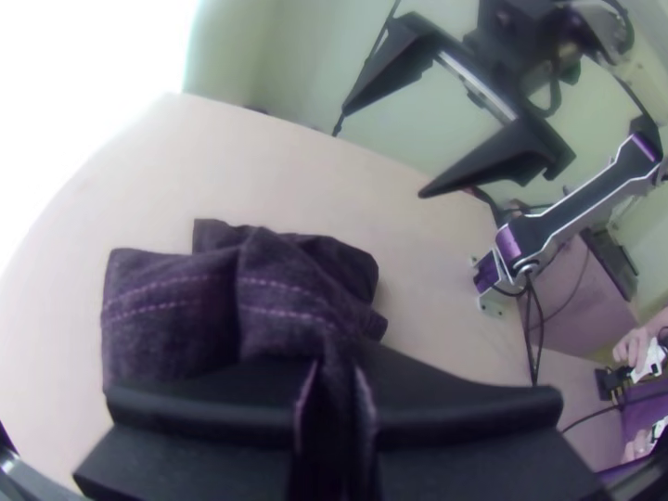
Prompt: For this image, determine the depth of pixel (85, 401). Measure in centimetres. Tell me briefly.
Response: 20.6 cm, roughly.

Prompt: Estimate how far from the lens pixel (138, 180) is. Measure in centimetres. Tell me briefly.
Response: Depth: 37.8 cm.

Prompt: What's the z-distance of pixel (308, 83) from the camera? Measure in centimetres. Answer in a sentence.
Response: I'd estimate 163.1 cm.

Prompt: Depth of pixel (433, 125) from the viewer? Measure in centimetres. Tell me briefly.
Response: Approximately 163.8 cm.

